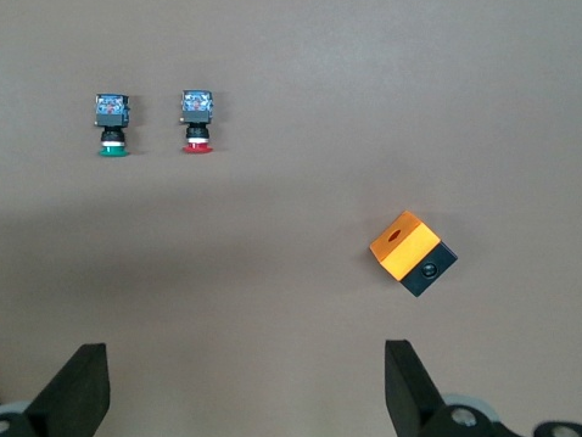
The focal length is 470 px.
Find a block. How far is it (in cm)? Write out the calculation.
Pixel: (412, 252)
Endpoints: (387, 228), (437, 278)
Apparent size = sqrt((437 - 387)^2 + (278 - 228)^2) = 71 px
True size ≈ 8.9 cm
Depth = focal length * true size / apparent size = 470 * 8.9 / 71 = 58.9 cm
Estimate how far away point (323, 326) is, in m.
0.67
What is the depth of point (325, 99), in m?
0.62
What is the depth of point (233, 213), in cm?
64.1
